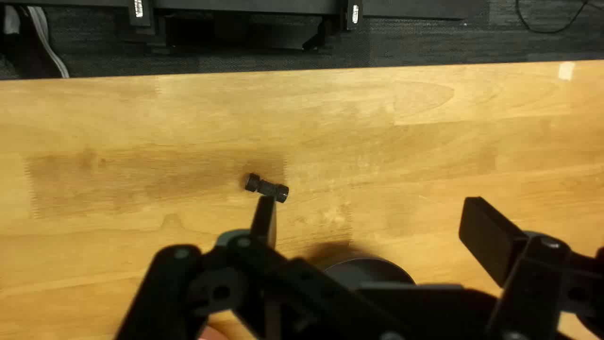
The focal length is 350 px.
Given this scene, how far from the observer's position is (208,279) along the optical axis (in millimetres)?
109

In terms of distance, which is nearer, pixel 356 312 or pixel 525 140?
pixel 356 312

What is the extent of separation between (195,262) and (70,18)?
52.40 inches

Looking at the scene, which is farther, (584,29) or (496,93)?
(584,29)

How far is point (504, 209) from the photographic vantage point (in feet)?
1.664

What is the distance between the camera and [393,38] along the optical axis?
1341 millimetres

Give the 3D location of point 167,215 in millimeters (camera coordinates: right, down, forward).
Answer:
(-161, 51, 409)

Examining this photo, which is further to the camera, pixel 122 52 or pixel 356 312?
pixel 122 52

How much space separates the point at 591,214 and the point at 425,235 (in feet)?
0.935

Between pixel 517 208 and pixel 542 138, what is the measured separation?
0.107 metres

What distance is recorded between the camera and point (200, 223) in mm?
419

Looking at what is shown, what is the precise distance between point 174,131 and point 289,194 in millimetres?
155

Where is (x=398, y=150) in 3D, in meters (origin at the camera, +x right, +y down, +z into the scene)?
(0.124, -0.027, 0.456)

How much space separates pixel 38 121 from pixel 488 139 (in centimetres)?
54.7

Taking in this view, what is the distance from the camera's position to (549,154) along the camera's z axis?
506mm

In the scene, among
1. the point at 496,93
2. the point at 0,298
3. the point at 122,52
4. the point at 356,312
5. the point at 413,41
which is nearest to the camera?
the point at 356,312

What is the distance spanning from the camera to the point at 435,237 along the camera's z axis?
19.25 inches

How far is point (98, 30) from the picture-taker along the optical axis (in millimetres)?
1124

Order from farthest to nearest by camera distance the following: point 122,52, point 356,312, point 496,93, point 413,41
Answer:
point 413,41 > point 122,52 > point 496,93 > point 356,312

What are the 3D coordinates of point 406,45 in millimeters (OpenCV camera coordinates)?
(404, -497, 1359)

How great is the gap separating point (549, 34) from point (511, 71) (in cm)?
136.9

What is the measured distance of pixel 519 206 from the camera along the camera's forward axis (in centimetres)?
51.1

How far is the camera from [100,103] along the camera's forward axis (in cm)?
37.3
